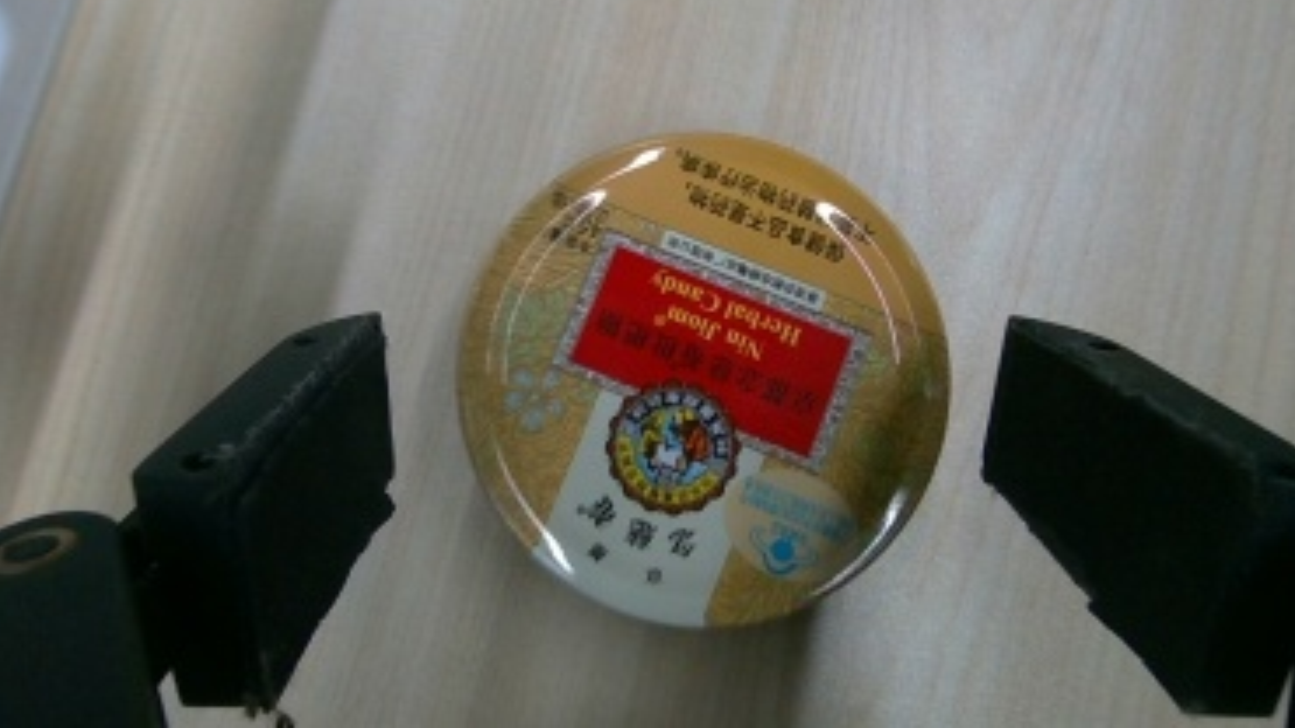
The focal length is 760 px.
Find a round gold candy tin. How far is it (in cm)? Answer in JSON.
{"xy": [701, 355], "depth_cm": 10.9}
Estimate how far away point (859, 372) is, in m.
0.11
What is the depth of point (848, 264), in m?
0.11
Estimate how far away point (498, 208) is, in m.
0.14
